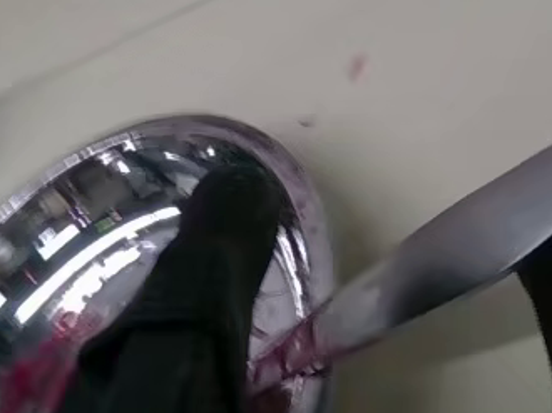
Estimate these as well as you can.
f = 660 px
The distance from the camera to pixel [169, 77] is 10.3 inches.
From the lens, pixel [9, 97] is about 13.3 inches away.
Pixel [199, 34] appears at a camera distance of 10.5 inches.
